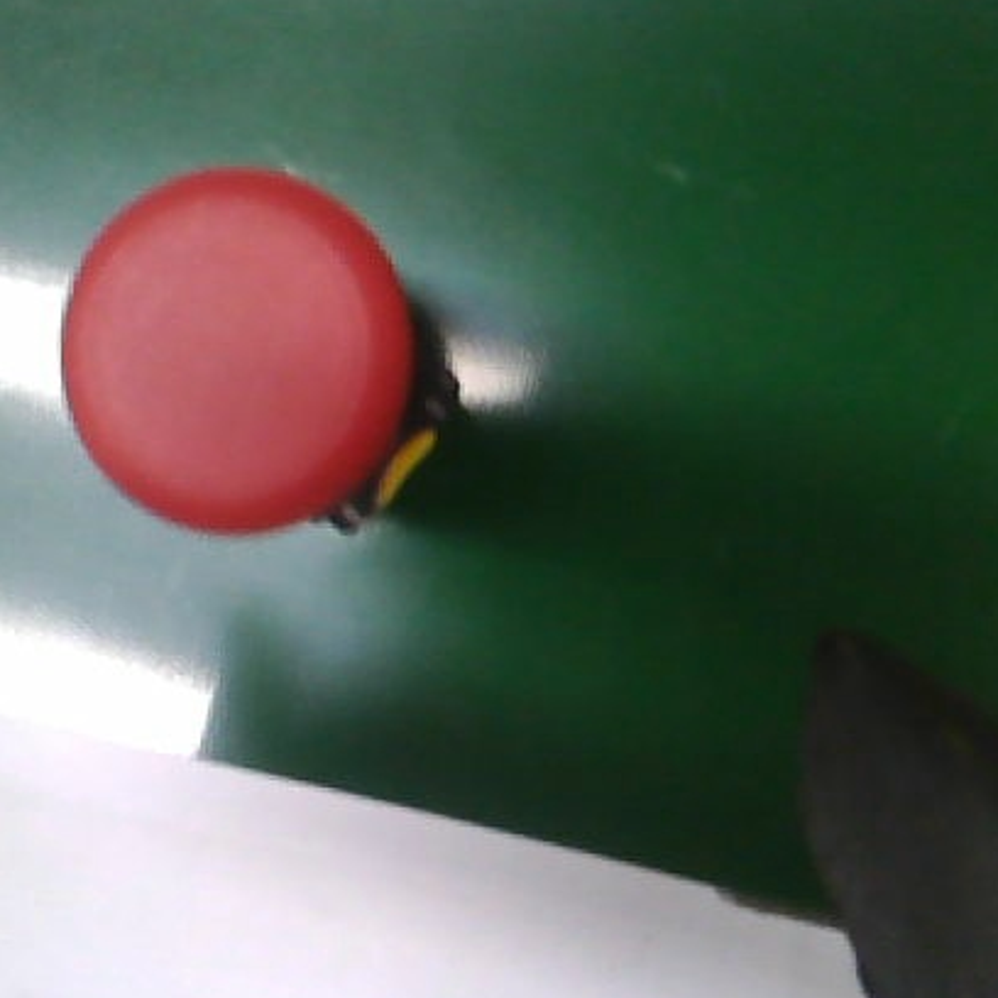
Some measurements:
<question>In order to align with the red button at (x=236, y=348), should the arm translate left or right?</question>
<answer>left</answer>
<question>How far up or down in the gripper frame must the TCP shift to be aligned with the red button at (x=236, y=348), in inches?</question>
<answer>1.5 up</answer>
